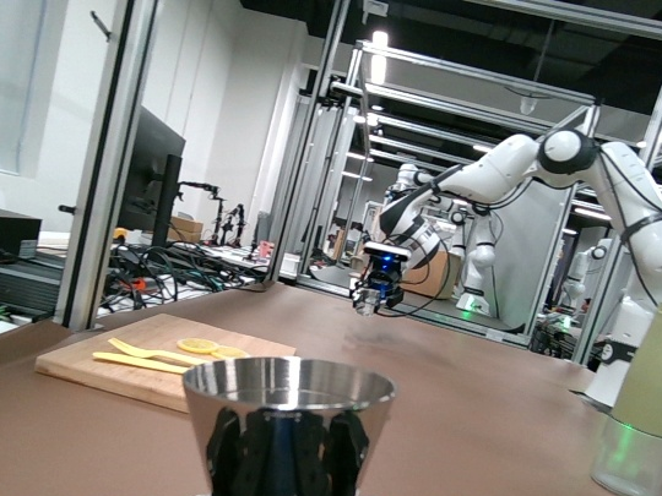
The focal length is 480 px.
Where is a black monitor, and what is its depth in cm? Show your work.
Position in the image: (155, 168)
Opposite edges: (142, 229), (165, 123)
Size in pixels = √((165 − 142)² + (229 − 123)²) = 108 px
Actual size ≈ 30.9 cm
Distance from the camera = focal length × actual size / size in pixels = 480 × 30.9 / 108 = 137.3 cm
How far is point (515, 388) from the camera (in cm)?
100.5
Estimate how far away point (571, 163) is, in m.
1.011
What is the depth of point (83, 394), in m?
0.463
